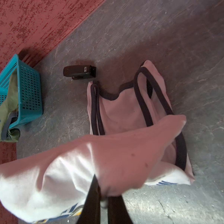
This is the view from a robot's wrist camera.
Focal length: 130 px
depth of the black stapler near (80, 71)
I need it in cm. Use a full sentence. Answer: Along the camera's viewing axis, the black stapler near (80, 71) is 35.1 centimetres out.
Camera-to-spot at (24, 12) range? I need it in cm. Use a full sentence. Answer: From the lens, the spot at (24, 12) is about 35.9 centimetres away.
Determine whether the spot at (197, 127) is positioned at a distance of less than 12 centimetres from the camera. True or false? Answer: false
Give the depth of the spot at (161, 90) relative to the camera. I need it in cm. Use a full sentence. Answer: The camera's distance to the spot at (161, 90) comes out to 26.8 centimetres.
